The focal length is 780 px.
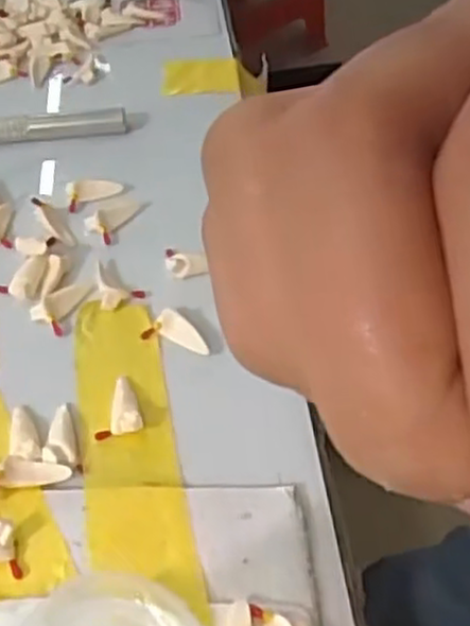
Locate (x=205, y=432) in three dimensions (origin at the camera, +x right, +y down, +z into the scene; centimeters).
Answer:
(-0.7, 2.5, 17.1)

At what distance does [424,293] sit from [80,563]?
101mm

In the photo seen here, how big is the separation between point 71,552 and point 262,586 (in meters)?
0.036

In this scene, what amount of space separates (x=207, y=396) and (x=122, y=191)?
73 millimetres

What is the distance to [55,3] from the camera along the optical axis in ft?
0.930

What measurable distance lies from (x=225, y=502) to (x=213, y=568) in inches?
0.53

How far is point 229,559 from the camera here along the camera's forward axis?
0.152 m

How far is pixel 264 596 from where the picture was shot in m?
0.147

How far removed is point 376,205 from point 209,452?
0.103 metres

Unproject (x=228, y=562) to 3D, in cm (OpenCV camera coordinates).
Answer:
(-0.2, 4.6, 15.2)

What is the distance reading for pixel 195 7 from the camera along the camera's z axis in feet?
0.937

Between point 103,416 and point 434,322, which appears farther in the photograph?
point 103,416

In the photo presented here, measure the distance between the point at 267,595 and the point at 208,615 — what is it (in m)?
0.011

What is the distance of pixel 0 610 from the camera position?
0.465 ft

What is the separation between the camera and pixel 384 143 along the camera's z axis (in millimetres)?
74

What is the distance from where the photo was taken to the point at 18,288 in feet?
0.629

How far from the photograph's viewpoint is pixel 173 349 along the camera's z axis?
184 mm

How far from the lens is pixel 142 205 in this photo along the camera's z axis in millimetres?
217

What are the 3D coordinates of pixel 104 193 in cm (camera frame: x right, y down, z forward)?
(-3.7, -3.4, 21.8)
